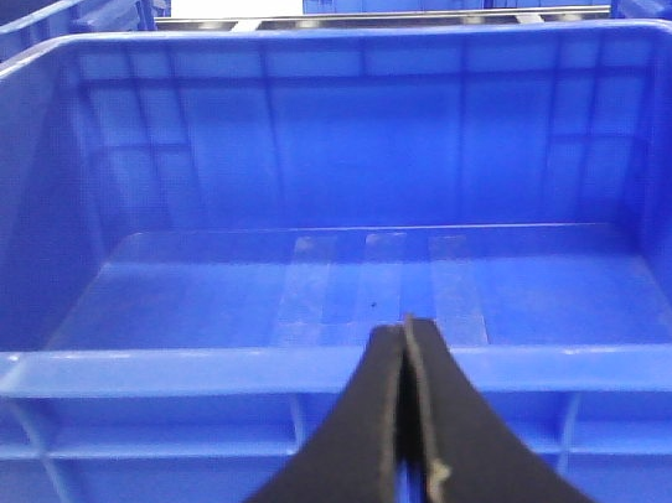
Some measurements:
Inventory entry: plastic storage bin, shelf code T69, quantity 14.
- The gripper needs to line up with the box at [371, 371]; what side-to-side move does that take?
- 0.6 centimeters left
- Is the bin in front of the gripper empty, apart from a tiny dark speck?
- Yes, the bin holds nothing but a tiny dark speck on its floor.
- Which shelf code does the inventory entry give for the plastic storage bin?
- Shelf code T69
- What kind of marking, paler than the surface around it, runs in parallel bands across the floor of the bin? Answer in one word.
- Stripes
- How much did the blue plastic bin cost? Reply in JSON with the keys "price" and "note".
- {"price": null, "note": "The photo doesn't show what the bin cost, so I can't tell."}
